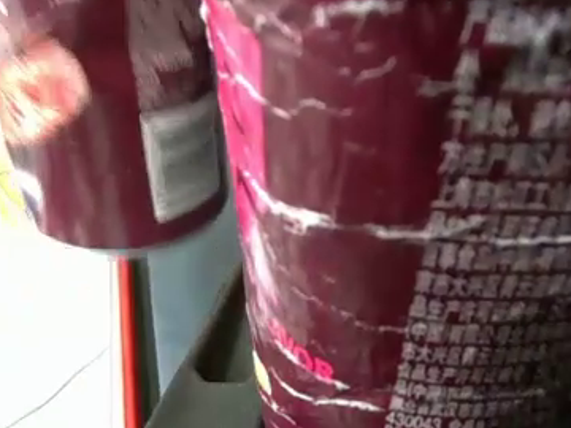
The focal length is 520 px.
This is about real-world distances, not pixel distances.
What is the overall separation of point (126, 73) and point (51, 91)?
0.063 ft

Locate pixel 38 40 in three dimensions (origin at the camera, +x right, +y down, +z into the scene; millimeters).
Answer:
(-58, -41, 131)

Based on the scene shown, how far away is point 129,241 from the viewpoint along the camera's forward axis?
16.6 cm

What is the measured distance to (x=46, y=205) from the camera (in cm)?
16.0

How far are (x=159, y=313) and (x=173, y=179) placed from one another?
0.285 ft

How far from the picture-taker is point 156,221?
165mm

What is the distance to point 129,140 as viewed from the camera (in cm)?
14.9

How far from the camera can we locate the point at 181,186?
163mm

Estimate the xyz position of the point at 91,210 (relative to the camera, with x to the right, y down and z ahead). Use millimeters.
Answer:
(-57, -1, 160)

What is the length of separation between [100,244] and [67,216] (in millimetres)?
12

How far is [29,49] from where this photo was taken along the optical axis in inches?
5.24

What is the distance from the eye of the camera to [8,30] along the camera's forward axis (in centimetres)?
13.2

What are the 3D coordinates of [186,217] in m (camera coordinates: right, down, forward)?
(-0.031, 0.002, 0.170)

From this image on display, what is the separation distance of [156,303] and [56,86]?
116 millimetres

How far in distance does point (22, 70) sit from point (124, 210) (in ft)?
0.146

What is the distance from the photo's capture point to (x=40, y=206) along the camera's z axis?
16.1 cm

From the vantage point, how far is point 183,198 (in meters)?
0.165
